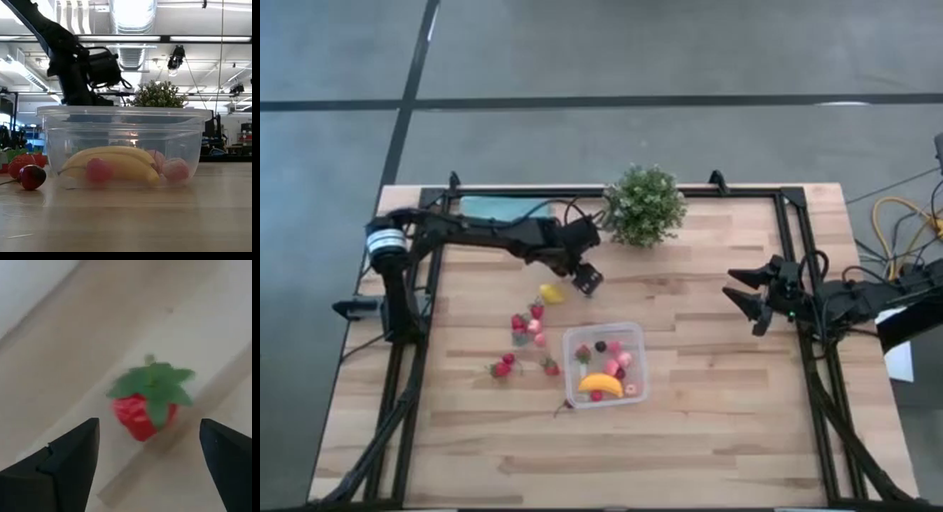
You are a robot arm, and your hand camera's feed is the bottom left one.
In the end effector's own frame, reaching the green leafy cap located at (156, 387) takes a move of 0.003 m right, 0.018 m up and 0.007 m forward.
